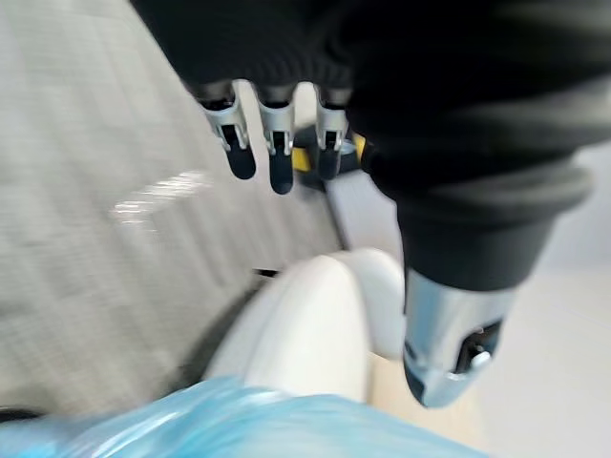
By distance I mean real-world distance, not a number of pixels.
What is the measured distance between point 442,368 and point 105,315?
78.2 centimetres

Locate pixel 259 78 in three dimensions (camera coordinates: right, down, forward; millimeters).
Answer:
(-11, -33, 61)

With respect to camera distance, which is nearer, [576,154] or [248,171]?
[576,154]

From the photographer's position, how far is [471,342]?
62mm

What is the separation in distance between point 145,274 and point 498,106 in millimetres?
842

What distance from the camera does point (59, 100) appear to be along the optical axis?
648 mm

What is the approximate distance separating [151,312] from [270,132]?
29.40 inches

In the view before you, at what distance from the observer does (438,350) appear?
6.4cm

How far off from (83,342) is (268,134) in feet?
2.321

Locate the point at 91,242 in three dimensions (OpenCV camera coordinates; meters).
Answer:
(-0.501, 0.012, 0.651)

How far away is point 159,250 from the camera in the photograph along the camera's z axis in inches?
30.71

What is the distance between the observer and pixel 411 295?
6.2cm

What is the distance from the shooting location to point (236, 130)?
15.1cm

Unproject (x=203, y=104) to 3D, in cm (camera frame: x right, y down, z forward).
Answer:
(-4.6, -5.6, 12.3)

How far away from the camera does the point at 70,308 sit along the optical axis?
0.599 meters

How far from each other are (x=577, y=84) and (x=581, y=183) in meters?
0.014

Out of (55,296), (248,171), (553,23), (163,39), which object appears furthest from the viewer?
(55,296)

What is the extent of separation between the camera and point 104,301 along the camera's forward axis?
654 millimetres

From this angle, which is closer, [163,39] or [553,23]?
[553,23]

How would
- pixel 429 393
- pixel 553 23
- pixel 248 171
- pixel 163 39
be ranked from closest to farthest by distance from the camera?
1. pixel 553 23
2. pixel 163 39
3. pixel 429 393
4. pixel 248 171

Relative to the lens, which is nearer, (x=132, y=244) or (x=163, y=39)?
(x=163, y=39)

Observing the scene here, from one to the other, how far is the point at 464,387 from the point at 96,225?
0.802 meters

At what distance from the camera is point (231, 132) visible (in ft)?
0.493
